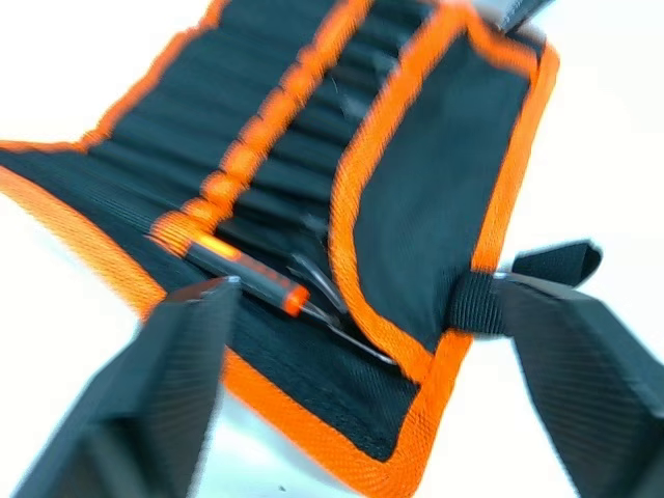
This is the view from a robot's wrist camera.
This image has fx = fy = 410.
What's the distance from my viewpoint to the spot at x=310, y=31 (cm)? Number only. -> 19.9
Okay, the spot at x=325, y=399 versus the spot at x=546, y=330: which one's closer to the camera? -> spot at x=546, y=330
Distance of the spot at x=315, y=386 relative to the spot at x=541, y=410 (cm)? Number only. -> 6.7
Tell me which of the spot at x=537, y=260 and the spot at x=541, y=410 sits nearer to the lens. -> spot at x=541, y=410
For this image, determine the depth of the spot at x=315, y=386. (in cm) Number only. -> 12.9
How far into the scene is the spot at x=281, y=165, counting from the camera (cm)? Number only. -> 16.7
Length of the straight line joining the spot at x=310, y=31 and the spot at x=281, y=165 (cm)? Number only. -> 7.9
